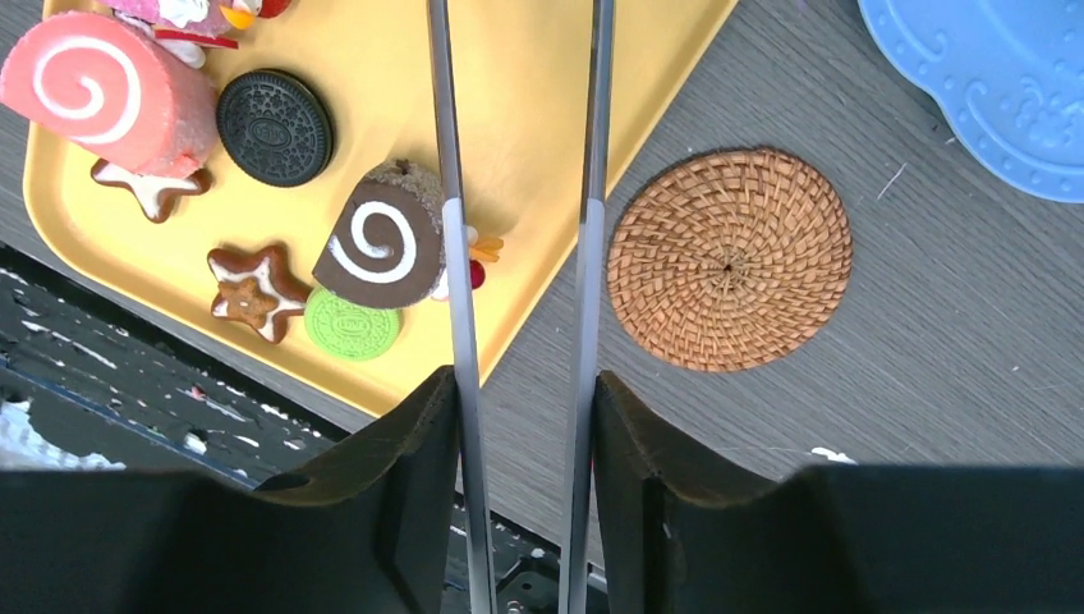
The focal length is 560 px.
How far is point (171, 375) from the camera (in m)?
0.302
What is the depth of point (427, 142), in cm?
23.2
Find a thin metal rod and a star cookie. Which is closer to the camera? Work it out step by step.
Thin metal rod: at (464, 346), depth ≈ 13.4 cm
Star cookie: at (261, 297), depth ≈ 25.4 cm
Compare the depths: 13.4 < 25.4
Closer to the camera: thin metal rod
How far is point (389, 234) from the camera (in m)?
0.216
